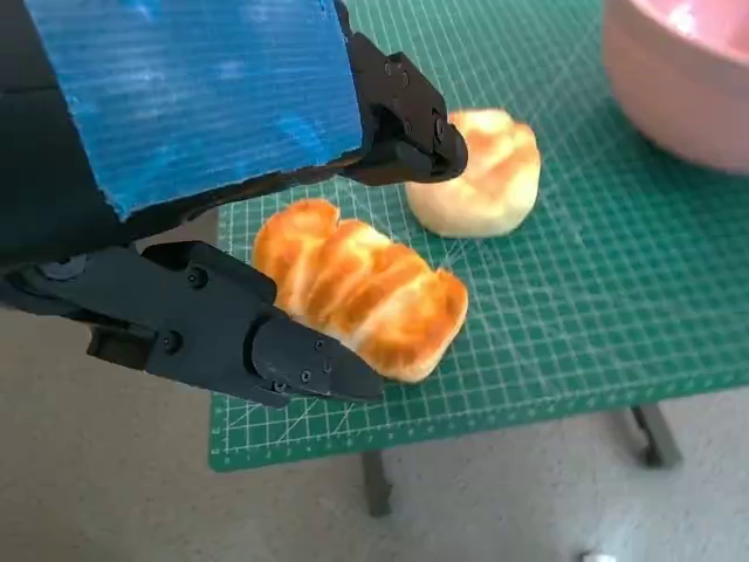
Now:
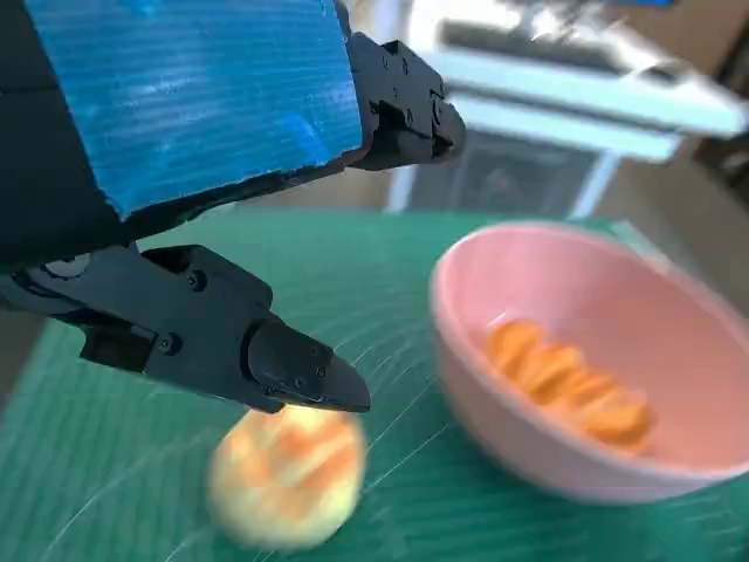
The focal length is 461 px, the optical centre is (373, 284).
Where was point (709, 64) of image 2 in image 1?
out of view
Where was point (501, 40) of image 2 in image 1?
out of view
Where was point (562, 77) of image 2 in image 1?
out of view
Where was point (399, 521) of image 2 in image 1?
[578, 216]
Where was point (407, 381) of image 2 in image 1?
[571, 105]
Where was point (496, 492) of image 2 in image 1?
[674, 190]
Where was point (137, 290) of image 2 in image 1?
on the gripper
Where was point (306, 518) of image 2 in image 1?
[500, 200]
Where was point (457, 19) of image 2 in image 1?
out of view
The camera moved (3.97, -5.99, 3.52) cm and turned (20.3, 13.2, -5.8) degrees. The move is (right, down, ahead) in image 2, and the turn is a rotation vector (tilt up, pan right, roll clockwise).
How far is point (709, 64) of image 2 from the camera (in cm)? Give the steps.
Same point in image 1: out of view, so can't triangulate
Depth ≈ 243.3 cm
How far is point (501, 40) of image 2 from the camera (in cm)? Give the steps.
Same point in image 1: out of view, so can't triangulate
Depth ≈ 104.4 cm
